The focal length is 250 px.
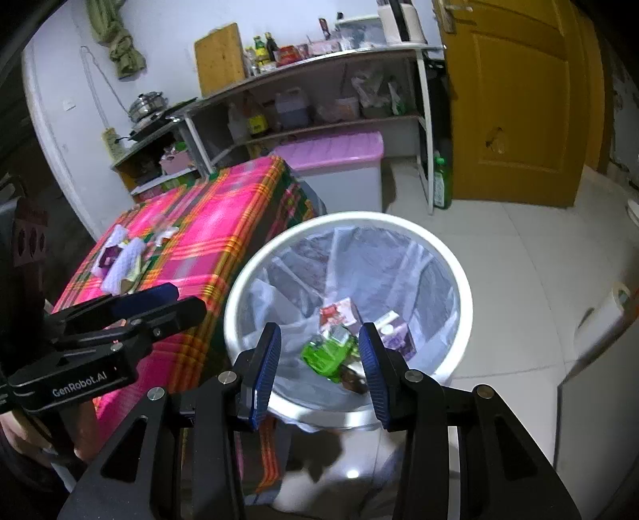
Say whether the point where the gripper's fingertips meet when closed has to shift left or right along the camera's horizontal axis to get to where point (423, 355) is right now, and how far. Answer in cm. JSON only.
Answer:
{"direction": "right", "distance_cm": 10.3}

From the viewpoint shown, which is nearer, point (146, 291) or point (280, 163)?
point (146, 291)

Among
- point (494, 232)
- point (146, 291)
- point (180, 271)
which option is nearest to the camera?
point (146, 291)

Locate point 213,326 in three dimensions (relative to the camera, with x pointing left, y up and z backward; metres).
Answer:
(0.105, -0.057, -0.225)

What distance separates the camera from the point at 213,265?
262 mm

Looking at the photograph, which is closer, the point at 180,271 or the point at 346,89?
the point at 180,271

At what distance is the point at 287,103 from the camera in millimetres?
1009

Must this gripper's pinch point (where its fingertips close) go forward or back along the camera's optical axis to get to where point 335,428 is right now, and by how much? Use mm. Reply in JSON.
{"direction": "forward", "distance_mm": 20}

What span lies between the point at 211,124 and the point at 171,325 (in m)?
1.293

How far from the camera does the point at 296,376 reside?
0.245 meters

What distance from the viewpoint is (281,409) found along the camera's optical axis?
0.165 meters

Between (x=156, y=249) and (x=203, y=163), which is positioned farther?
(x=203, y=163)

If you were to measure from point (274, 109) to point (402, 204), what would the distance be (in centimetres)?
82.2

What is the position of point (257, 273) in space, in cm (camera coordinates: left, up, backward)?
(7.0, -0.5, -28.0)

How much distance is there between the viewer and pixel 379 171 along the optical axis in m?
0.870

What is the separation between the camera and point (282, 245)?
0.299 m

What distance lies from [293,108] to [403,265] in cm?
109.9

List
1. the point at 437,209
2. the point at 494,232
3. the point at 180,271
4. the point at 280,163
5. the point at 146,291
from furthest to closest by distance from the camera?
the point at 437,209 → the point at 494,232 → the point at 280,163 → the point at 180,271 → the point at 146,291

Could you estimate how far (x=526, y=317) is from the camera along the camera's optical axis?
56.3cm

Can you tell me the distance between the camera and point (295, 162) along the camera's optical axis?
0.920m

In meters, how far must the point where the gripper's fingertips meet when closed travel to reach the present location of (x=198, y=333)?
0.139

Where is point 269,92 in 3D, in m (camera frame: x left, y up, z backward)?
(0.257, 0.936, -1.043)

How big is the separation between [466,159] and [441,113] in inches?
9.06

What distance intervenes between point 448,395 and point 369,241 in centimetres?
25.6

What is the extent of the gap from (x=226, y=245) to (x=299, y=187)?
0.291m

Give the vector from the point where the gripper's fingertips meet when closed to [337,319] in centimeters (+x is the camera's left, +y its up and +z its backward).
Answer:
(-2.5, -3.0, -19.0)

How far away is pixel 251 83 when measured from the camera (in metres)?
0.778
